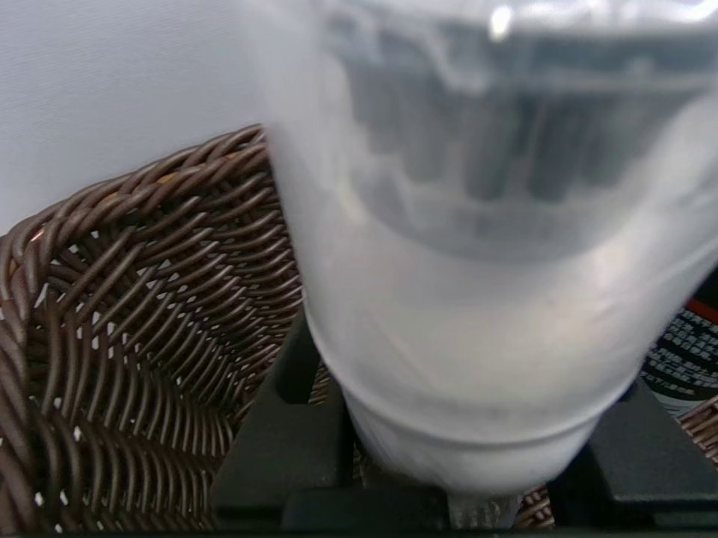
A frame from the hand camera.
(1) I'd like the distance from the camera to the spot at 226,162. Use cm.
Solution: 14.1
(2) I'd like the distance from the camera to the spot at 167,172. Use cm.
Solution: 14.2
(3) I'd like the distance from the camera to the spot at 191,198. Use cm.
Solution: 14.4
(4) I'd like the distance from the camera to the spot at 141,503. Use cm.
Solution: 12.8
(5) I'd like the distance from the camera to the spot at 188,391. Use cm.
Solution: 17.4
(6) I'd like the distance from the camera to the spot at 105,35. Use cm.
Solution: 11.7
